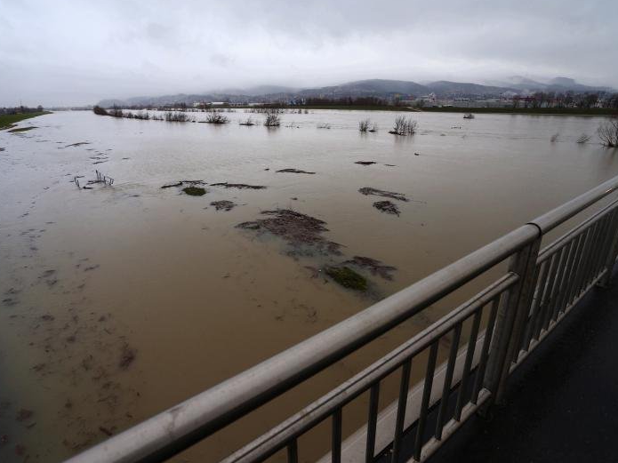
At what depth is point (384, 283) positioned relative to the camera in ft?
19.1

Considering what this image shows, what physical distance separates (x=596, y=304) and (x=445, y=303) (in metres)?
2.00

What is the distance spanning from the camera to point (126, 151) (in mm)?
21739

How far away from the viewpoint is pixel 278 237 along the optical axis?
25.2 feet

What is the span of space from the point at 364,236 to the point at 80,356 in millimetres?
5497

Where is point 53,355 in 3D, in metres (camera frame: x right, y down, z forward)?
(-3.20, 1.55, 4.37)

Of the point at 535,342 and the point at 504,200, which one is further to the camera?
the point at 504,200

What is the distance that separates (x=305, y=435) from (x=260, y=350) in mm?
1352

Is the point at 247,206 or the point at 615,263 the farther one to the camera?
the point at 247,206

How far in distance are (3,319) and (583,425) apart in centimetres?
680

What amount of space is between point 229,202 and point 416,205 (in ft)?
17.8

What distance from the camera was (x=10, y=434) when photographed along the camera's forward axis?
11.1ft

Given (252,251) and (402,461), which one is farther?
(252,251)

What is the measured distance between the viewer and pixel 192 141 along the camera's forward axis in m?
26.4

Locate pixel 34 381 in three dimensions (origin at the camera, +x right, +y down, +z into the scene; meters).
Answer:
(-3.15, 1.72, 3.99)

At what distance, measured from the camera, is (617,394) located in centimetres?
239

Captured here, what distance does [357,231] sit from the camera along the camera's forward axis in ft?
26.5

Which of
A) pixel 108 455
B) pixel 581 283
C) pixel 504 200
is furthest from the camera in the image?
pixel 504 200

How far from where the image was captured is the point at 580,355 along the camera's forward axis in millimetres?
2714

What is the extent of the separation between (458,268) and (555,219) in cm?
86

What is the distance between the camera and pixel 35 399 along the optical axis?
3.76 metres

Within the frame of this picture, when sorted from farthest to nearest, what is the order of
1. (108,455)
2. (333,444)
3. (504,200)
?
(504,200)
(333,444)
(108,455)

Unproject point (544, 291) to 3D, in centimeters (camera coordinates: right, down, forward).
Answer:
(157, 40, 241)
